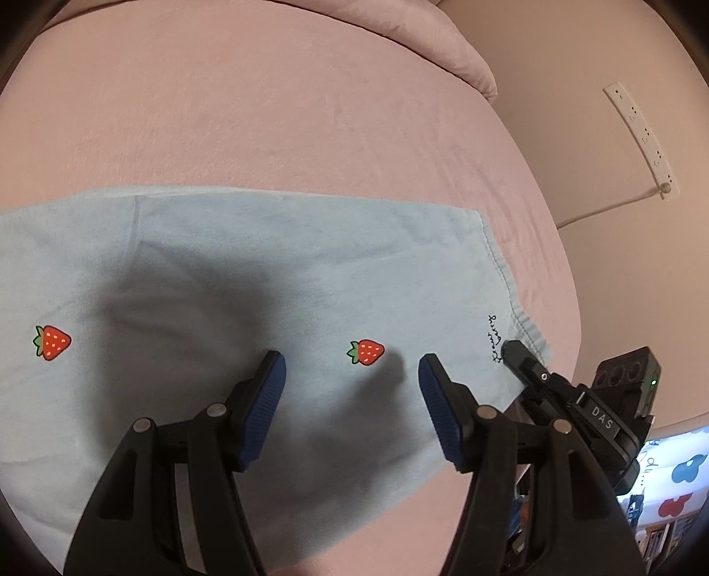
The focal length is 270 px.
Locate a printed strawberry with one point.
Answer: (365, 352)
